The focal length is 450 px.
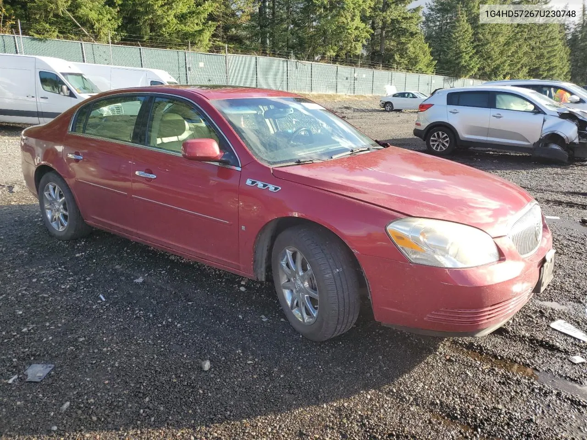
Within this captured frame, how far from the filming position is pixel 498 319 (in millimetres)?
2510

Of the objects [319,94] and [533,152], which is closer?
[533,152]

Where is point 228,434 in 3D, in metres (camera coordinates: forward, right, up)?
(2.19, -0.32, -1.05)

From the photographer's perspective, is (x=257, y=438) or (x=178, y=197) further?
(x=178, y=197)

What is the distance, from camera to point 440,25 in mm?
69938

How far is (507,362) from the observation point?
2.75m

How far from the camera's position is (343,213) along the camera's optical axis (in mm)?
2645

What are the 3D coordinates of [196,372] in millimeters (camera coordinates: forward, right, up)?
(2645, -573, -903)

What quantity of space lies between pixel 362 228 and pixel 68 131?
11.2 ft

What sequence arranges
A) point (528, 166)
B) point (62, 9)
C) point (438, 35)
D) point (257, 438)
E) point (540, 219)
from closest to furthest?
point (257, 438)
point (540, 219)
point (528, 166)
point (62, 9)
point (438, 35)

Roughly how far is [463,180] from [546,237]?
26.1 inches

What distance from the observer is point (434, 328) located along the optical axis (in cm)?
250

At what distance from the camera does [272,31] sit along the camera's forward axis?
42000 millimetres

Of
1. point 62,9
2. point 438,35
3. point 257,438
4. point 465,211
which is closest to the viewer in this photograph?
point 257,438

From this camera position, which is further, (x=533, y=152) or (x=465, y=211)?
(x=533, y=152)

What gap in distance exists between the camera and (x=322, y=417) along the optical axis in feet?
7.57

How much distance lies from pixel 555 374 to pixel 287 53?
4309 centimetres

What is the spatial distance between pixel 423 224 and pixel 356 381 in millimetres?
980

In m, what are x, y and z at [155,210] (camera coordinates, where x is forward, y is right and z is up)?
(3.71, -1.15, 0.08)

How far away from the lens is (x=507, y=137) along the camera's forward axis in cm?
979

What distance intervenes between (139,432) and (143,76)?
16498 mm

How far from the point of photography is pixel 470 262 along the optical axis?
241 cm

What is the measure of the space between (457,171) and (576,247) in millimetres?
2266
